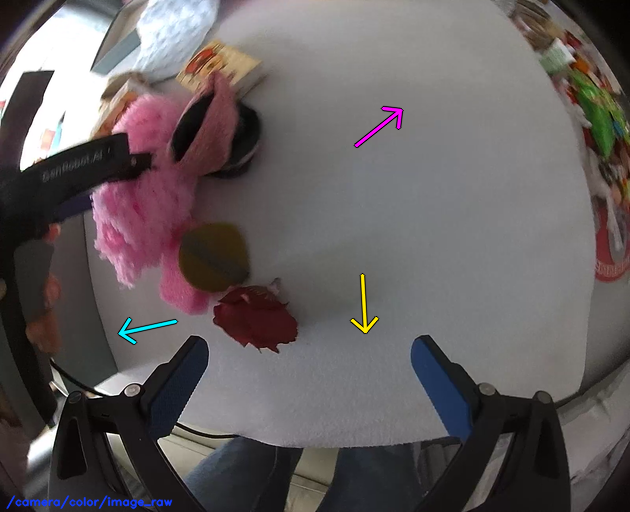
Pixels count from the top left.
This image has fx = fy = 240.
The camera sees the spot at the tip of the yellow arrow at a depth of 16.8 centimetres.
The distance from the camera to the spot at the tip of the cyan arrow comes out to 22.2 centimetres.
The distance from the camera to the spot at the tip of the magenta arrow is 13.9 centimetres.
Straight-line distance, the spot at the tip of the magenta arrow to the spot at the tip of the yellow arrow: 16.6 centimetres.
